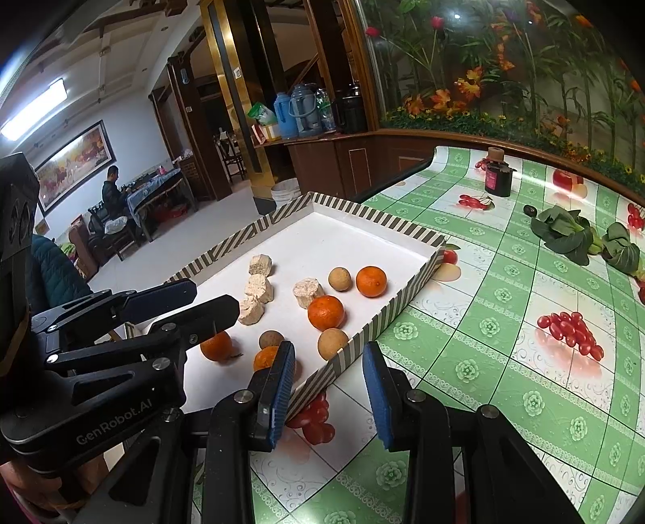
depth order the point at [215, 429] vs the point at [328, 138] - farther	point at [328, 138]
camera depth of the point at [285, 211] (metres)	0.36
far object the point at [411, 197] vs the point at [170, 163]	point at [170, 163]
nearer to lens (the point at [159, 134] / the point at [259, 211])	point at [259, 211]
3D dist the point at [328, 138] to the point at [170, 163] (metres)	3.78
